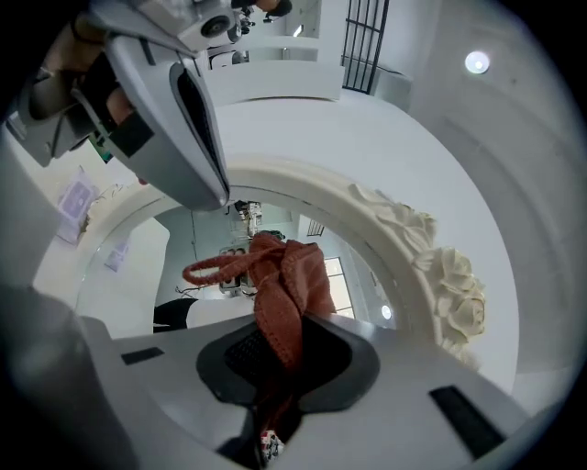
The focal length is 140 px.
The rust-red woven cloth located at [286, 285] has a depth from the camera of 0.094 metres.
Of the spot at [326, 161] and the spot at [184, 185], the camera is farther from the spot at [326, 161].
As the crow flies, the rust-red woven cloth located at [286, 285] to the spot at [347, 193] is 0.122 metres.
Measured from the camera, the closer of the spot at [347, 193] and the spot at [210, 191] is the spot at [210, 191].
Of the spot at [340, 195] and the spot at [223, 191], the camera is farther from the spot at [340, 195].
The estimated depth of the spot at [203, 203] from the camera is 0.073 metres.
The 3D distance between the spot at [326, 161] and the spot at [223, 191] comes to 0.169 metres.
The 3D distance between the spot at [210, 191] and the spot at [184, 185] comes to 0.014 metres.
